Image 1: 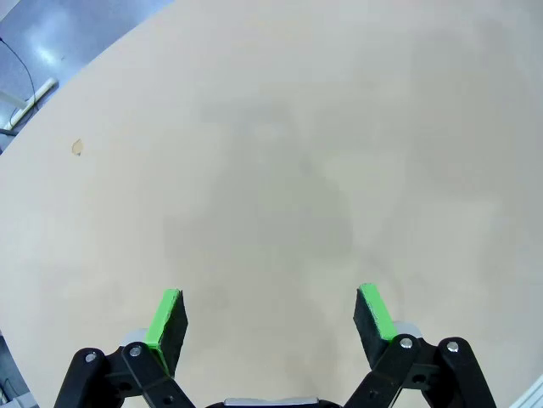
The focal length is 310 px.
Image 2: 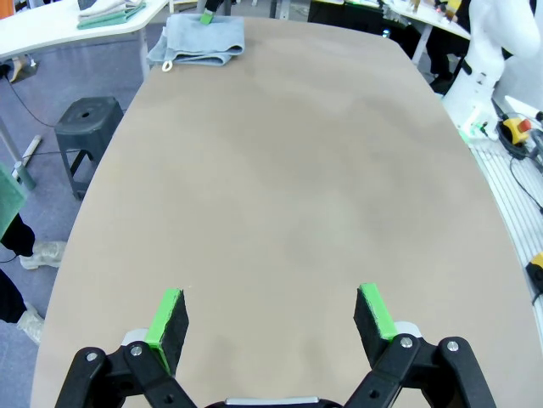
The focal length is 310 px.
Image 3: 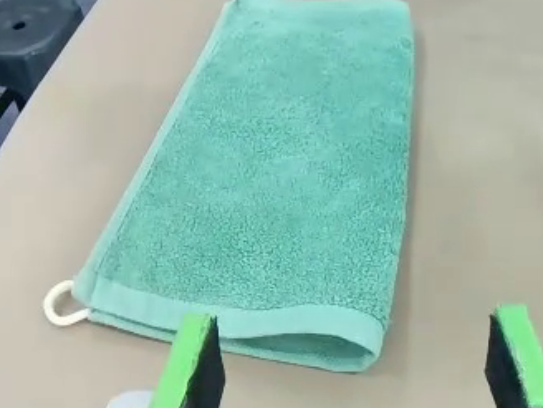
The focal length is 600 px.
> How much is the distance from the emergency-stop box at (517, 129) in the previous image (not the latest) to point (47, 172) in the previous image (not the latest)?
2.208 m
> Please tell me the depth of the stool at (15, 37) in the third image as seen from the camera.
1.294 m
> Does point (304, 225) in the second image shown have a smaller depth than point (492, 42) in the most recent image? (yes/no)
Yes
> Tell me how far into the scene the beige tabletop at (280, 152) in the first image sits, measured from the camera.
0.263 m
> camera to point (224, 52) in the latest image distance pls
0.490 m
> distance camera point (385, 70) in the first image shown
0.262 m
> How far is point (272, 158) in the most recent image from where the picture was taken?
0.412 m
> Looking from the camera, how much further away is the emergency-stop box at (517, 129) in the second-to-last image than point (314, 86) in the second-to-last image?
0.207 m
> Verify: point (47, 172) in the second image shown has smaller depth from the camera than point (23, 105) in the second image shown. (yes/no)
Yes
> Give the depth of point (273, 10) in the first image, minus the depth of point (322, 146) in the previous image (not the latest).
-0.143 m
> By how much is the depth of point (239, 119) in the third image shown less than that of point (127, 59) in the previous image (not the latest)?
1.843 m
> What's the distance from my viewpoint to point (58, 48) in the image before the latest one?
2.497 m
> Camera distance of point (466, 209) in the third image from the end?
0.239 m
